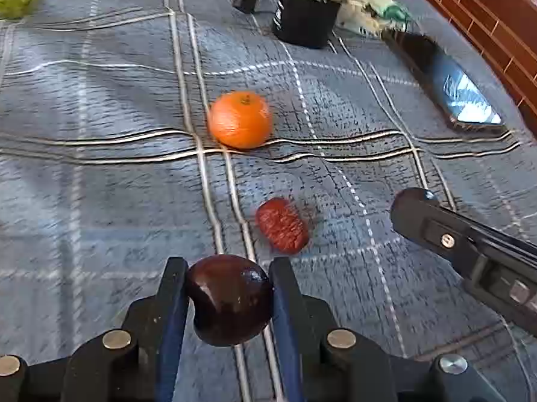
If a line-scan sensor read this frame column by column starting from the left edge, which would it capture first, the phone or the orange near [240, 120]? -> the orange
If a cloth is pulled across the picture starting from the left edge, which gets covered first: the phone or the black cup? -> the black cup
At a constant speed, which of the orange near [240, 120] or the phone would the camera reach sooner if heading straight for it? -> the orange
